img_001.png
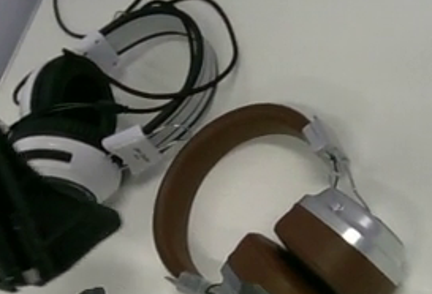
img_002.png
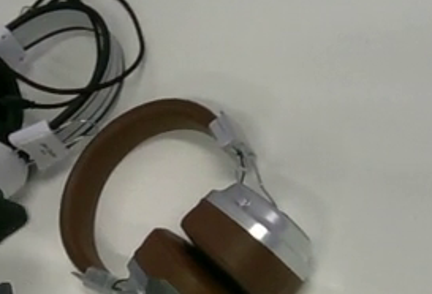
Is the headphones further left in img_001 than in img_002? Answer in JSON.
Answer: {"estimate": "no"}
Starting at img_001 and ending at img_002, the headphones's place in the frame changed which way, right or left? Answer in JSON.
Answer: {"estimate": "left"}
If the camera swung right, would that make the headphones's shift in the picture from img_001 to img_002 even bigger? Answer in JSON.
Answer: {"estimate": "yes"}
